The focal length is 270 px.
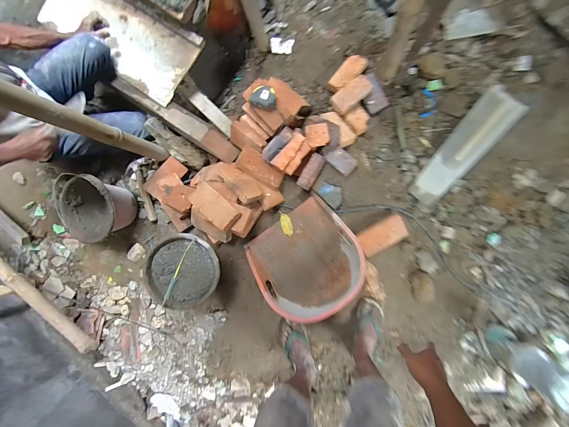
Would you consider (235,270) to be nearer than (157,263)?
No

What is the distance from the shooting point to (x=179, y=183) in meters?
1.251

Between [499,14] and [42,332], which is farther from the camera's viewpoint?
[42,332]

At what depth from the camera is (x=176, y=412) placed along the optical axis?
4.309 ft

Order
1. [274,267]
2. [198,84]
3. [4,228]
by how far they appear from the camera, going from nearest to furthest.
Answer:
[274,267] < [198,84] < [4,228]

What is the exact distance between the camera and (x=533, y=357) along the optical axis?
35.01 inches

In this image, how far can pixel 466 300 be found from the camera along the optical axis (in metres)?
1.127

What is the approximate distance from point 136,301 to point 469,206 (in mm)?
1601

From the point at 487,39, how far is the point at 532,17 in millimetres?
210

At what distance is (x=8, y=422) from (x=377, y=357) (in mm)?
1468

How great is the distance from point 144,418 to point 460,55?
85.78 inches

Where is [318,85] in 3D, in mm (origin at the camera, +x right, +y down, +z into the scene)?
(158, -588, 1251)

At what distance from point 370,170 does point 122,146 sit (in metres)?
0.999

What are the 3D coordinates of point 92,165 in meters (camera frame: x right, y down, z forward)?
(-0.946, -0.238, 1.340)

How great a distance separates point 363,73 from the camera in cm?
118.4

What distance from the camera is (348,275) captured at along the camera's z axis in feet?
3.624

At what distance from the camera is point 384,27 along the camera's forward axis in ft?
3.989

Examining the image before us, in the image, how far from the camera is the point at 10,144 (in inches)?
35.93

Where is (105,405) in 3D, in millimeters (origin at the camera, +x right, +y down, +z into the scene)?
(-830, 889, 1259)

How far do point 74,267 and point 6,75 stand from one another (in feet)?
3.004

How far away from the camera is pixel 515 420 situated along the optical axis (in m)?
1.077

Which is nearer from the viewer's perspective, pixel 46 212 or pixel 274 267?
pixel 274 267

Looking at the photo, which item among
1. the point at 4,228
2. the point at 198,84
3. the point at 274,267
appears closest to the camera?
the point at 274,267
